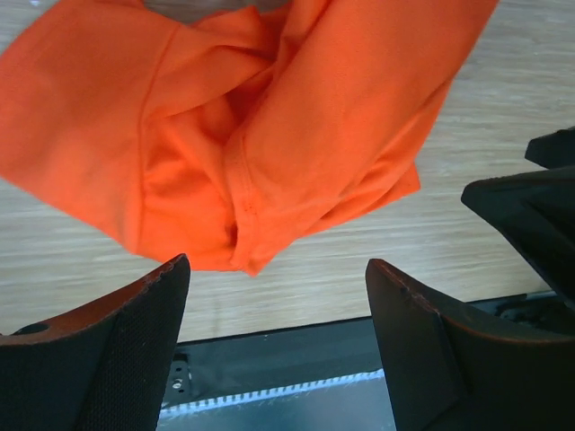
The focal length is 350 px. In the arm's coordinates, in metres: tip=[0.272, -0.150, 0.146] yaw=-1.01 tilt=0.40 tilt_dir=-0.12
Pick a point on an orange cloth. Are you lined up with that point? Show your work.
Orange cloth: pixel (220, 138)
Spot straight below the gripper: (249, 184)
Offset right in the image ≈ -0.012 m
Offset up in the image ≈ 0.020 m
Image right, in the arm's axes = (cos(yaw), sin(yaw)) = (cos(-1.01), sin(-1.01)) = (0.532, -0.847)
Image up, in the arm's axes = (-sin(yaw), cos(yaw)) = (0.847, 0.532)
Move = offset right × image right + offset up × image up = -0.012 × (0.532, -0.847) + 0.020 × (0.847, 0.532) = (0.011, 0.021) m
New position = tip + move = (0.272, -0.150) + (0.011, 0.021) = (0.283, -0.129) m
Length of the move = √(0.011² + 0.021²) = 0.024 m
Lined up (within 0.02 m)? 0.024 ≥ 0.02, so no
